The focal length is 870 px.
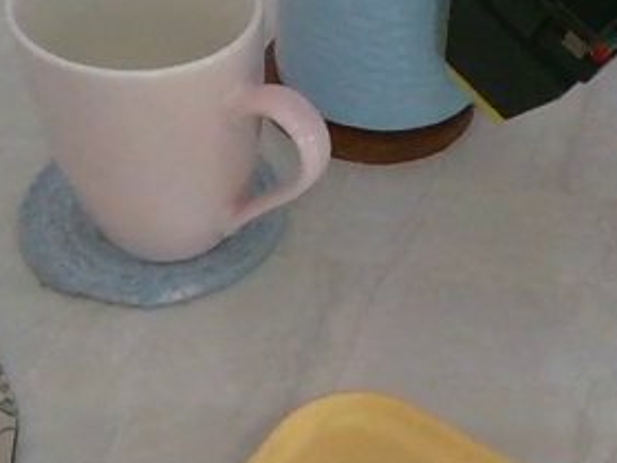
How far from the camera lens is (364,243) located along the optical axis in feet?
1.23

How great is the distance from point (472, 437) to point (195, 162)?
0.441 feet

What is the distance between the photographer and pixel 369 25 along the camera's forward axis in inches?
14.27

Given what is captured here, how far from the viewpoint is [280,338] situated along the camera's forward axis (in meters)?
0.34

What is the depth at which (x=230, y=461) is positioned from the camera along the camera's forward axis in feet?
0.99

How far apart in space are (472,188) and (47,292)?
18.8cm

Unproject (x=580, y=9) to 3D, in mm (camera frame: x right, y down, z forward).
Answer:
(93, -76, 292)

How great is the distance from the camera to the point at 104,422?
1.027 ft

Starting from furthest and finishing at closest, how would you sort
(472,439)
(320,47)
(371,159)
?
1. (371,159)
2. (320,47)
3. (472,439)

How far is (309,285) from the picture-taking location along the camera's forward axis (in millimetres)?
358

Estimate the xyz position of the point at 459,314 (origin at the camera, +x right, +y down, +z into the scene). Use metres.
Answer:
(0.062, 0.034, 0.348)

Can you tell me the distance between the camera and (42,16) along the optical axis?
30.9 cm

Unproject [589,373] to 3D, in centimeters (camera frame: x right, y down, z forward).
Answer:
(11.1, 5.6, 32.7)

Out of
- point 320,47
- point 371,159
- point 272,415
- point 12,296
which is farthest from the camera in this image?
point 371,159

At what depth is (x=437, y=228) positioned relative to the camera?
381 millimetres

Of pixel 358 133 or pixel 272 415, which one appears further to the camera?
pixel 358 133

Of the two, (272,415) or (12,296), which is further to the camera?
(12,296)

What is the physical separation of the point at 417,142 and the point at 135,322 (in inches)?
6.09

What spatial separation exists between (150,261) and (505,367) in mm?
148

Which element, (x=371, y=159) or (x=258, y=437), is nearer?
(x=258, y=437)

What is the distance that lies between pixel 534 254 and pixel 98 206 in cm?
18.0

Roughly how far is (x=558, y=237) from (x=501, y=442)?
4.42 inches

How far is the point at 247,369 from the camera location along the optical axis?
0.33m
